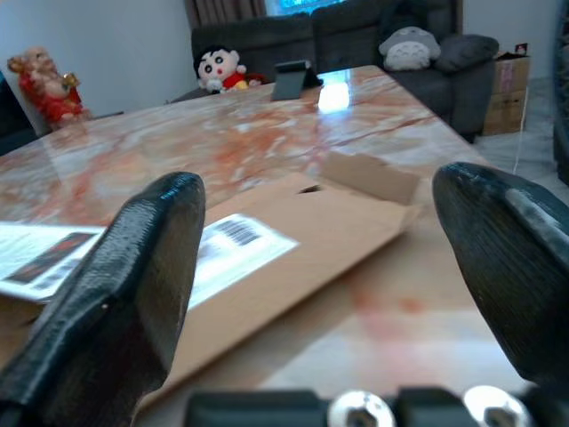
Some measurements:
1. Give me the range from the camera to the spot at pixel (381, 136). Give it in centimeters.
Depth: 42.9 cm.
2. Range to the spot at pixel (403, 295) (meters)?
Its depth is about 0.197 m.
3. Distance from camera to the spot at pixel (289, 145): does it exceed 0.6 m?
No.
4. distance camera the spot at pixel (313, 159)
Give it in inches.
Roughly 16.0 in.
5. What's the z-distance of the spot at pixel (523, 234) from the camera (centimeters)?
Its depth is about 6.3 cm.
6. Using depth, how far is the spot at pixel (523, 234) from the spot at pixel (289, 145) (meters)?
Looks like 0.413 m.
